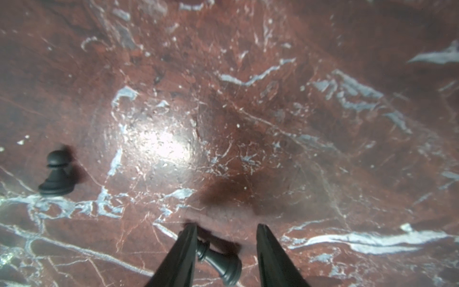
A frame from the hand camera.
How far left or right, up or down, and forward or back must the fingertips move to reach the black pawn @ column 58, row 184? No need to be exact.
4 in to the left, 1 in up, 0 in forward.
